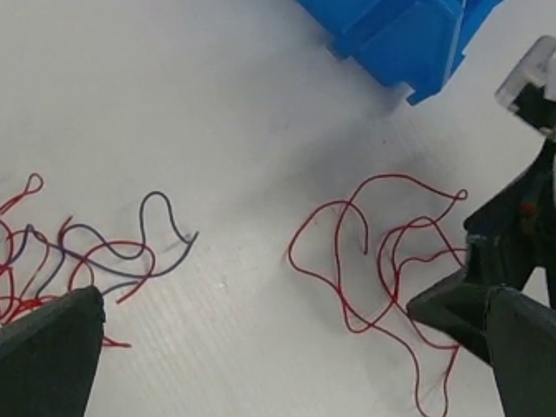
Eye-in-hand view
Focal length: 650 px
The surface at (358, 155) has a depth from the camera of 47.1 cm.
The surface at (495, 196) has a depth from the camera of 33.8 cm.
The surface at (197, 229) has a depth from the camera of 41.5 cm.
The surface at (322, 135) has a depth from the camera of 46.2 cm.
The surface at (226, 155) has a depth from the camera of 43.3 cm.
